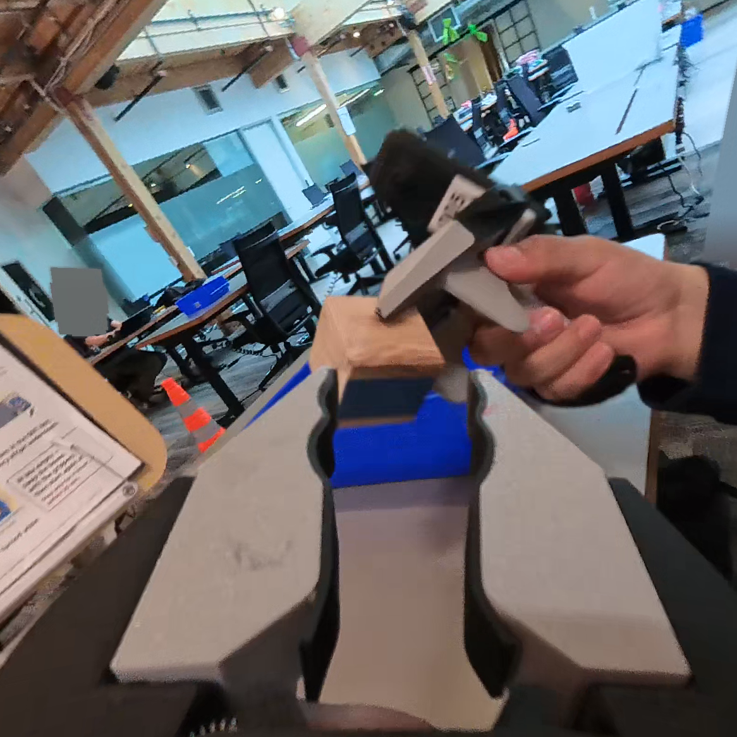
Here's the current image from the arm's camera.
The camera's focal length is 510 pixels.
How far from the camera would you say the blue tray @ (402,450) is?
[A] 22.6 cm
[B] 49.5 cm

B

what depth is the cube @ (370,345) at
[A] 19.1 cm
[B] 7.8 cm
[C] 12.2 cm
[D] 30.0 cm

A

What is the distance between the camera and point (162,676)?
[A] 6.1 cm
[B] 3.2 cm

A

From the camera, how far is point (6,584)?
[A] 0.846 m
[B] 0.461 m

B

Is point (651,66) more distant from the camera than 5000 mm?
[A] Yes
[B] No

B

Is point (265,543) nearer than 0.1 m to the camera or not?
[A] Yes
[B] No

A

